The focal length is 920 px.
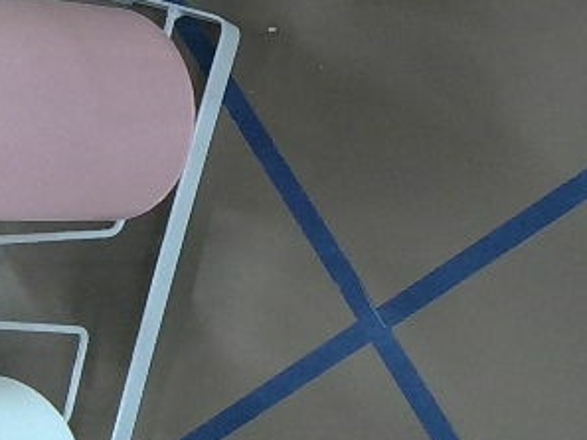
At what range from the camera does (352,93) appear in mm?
372

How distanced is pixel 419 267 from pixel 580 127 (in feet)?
0.267

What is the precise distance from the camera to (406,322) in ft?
1.181

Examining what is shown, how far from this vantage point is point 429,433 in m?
0.355

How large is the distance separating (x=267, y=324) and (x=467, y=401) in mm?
88

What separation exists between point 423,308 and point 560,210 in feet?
0.214

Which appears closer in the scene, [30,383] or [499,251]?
[499,251]

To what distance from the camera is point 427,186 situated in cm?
35.9

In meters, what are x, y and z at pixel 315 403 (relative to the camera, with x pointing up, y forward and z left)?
(-0.075, 0.373, -0.009)

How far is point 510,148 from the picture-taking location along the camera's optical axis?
1.140ft

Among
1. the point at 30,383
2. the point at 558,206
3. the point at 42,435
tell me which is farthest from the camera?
the point at 30,383

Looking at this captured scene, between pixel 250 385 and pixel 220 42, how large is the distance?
14.3 centimetres

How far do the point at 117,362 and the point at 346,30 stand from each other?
0.567 feet

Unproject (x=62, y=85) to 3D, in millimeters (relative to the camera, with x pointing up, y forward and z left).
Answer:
(40, 280, 68)

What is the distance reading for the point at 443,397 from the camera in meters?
0.353

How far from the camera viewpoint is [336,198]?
14.66 inches

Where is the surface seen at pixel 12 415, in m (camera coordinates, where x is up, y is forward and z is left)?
(-0.064, 0.308, 0.091)

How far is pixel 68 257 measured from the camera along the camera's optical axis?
1.366 feet

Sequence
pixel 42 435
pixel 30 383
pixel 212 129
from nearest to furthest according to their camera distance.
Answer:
pixel 42 435, pixel 212 129, pixel 30 383

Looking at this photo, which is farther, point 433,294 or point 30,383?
point 30,383

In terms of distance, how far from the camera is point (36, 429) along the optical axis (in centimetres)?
30.9

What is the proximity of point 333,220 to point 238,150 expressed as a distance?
0.169ft
